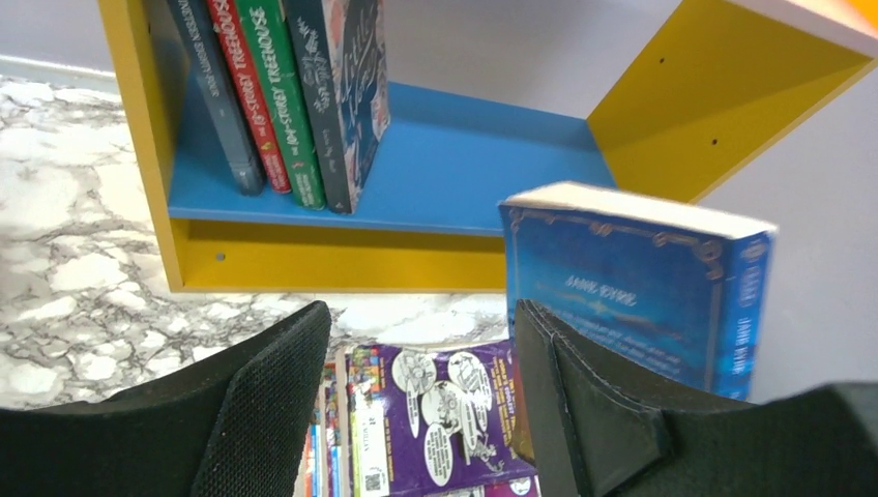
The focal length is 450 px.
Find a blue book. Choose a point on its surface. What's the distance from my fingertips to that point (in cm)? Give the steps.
Where the fingertips would meet: at (421, 310), depth ≈ 14.9 cm
Blue book: at (644, 266), depth ≈ 23.0 cm
Forward = object depth - fingertip depth = 23.0 - 14.9 = 8.1 cm
Right of the fingertips ≈ 11.1 cm
Down from the fingertips ≈ -1.2 cm
Straight-line distance = √(forward² + right² + down²) = √(8.1² + 11.1² + (-1.2)²) = 13.8 cm
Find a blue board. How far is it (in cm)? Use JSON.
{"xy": [470, 150], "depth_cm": 50.3}
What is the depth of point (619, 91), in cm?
57.5
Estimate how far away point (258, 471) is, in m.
0.090
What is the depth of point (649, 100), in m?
0.530
